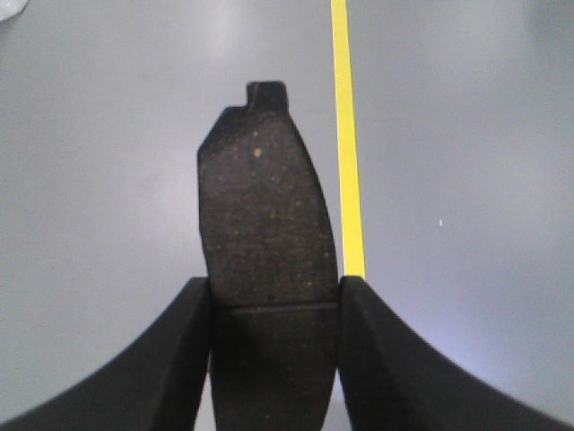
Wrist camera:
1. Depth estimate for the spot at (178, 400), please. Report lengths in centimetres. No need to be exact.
approximately 8cm
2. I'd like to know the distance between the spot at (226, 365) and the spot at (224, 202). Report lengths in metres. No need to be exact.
approximately 0.04m
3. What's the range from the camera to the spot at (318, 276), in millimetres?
approximately 111mm
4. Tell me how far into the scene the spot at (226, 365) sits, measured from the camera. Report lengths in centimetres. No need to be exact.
approximately 11cm
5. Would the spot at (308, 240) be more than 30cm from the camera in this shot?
nope
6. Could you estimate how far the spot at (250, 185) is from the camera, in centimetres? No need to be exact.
approximately 11cm
